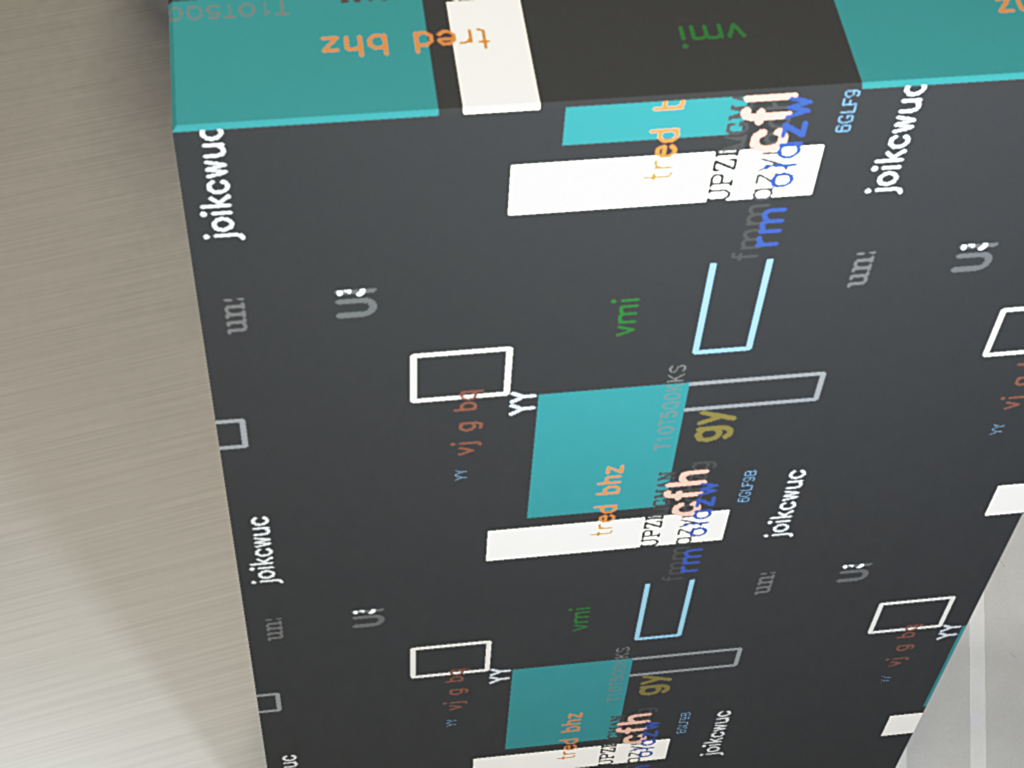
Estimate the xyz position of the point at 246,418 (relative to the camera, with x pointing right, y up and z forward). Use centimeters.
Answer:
(-5.6, -0.7, 38.6)

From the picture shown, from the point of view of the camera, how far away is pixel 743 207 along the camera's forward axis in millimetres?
352

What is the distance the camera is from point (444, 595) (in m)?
0.458

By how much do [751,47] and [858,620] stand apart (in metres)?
0.213

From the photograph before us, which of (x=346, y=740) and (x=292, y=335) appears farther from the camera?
(x=346, y=740)

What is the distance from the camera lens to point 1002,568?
64.0cm

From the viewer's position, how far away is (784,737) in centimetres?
55.4

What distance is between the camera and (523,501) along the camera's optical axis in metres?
0.427

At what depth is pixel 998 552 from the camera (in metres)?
0.477

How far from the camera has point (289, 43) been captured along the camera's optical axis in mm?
329

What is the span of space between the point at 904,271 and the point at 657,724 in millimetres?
205

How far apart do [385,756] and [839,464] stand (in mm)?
173

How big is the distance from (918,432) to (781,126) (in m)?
0.116

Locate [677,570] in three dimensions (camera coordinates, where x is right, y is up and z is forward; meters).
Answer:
(0.042, -0.047, 0.463)

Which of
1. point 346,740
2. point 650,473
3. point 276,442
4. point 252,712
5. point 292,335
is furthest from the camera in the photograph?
point 252,712

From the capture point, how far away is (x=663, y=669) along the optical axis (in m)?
0.507

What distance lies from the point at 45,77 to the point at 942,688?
434 millimetres

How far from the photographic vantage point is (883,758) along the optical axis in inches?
22.71

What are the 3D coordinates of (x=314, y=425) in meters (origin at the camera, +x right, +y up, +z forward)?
(-0.042, -0.009, 0.392)

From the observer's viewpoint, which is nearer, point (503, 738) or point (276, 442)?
point (276, 442)

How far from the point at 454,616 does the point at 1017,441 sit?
146 mm

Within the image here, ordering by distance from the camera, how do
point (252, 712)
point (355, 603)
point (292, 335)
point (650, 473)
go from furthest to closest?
point (252, 712)
point (355, 603)
point (650, 473)
point (292, 335)

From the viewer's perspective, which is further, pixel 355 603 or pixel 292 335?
pixel 355 603
